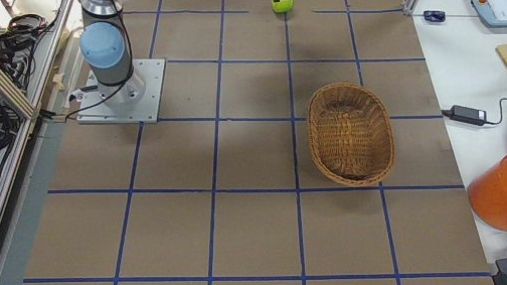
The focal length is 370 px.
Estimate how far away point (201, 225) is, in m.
1.01
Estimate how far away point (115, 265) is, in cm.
96.2
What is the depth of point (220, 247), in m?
0.98
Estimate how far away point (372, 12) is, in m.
1.41
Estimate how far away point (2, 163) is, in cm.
184.6
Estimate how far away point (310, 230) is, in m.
1.00
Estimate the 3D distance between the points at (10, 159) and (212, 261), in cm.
143.4
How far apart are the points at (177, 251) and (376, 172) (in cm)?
57.8
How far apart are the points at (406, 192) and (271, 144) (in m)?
0.41
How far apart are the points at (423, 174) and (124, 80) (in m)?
0.93
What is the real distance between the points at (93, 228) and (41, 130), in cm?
134.4
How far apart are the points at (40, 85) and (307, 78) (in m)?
1.61
